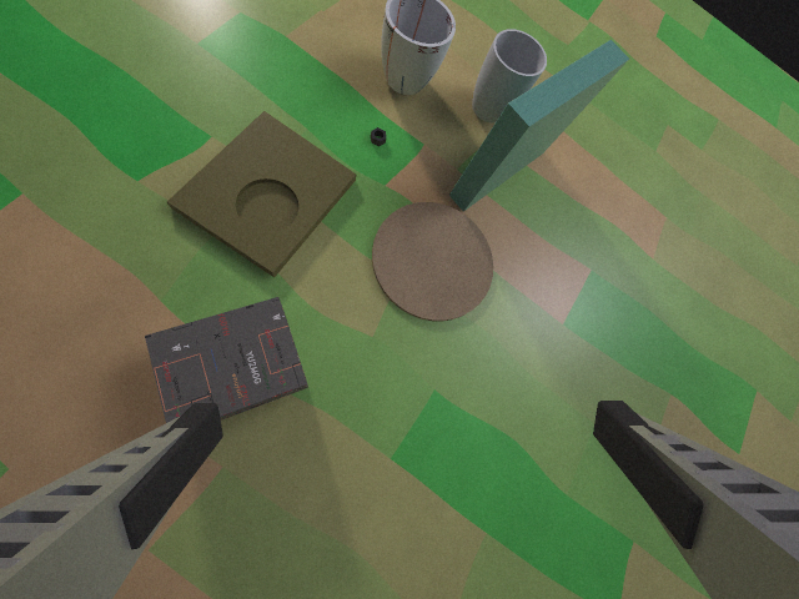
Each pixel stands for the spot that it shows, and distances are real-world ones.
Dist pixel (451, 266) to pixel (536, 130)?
11.4 centimetres

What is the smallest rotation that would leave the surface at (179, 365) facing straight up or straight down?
0°

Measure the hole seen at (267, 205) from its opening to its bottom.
0.5 centimetres

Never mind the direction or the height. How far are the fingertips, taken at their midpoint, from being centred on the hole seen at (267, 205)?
16.3 centimetres

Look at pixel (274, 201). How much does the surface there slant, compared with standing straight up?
90°

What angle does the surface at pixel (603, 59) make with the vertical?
90°

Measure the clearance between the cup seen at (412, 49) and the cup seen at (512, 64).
3.3 centimetres

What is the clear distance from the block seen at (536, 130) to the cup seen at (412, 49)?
8.9 centimetres

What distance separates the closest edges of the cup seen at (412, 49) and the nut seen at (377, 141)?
4.7 centimetres

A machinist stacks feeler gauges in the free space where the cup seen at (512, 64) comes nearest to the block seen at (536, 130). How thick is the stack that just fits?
2.5 centimetres

